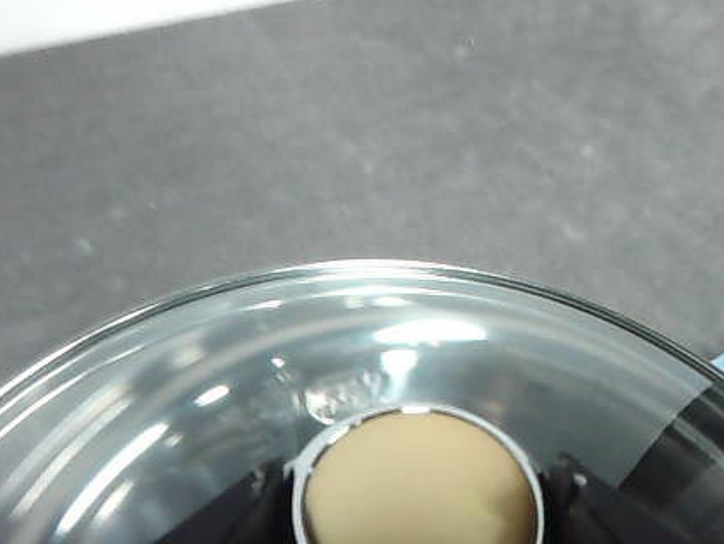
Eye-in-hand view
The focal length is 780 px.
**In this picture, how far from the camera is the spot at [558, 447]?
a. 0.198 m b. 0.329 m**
a. 0.198 m

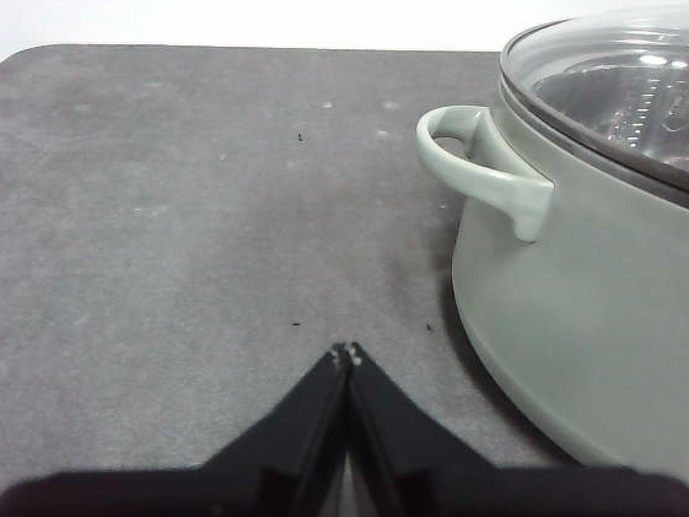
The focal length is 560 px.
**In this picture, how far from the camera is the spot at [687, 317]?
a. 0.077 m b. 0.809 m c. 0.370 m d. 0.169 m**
d. 0.169 m

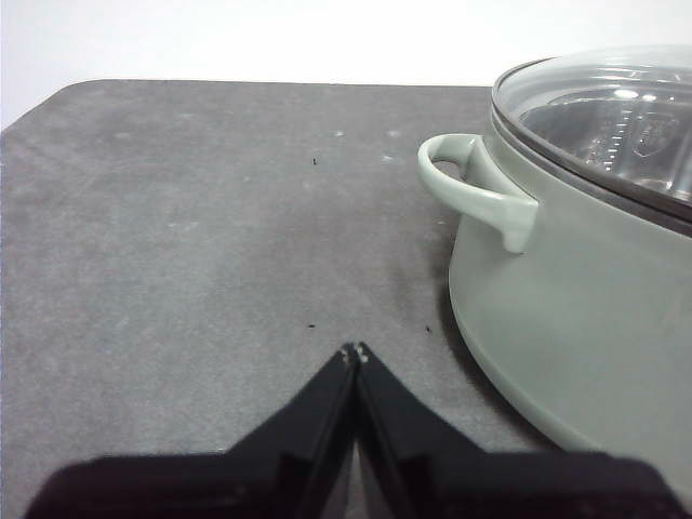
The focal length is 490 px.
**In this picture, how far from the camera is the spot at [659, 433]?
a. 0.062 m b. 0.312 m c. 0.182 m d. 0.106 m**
c. 0.182 m

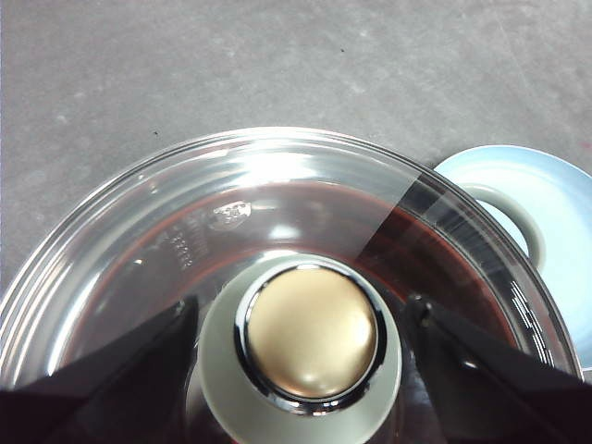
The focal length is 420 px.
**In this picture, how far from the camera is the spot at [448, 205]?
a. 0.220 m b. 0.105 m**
a. 0.220 m

